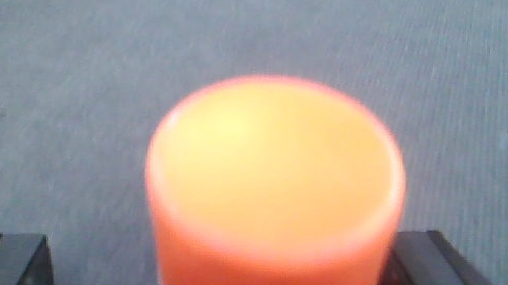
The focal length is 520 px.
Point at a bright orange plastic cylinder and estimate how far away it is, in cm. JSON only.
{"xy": [274, 235], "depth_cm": 6.8}
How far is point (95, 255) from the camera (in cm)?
17.6
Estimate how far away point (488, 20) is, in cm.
27.9
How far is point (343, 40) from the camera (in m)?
0.27
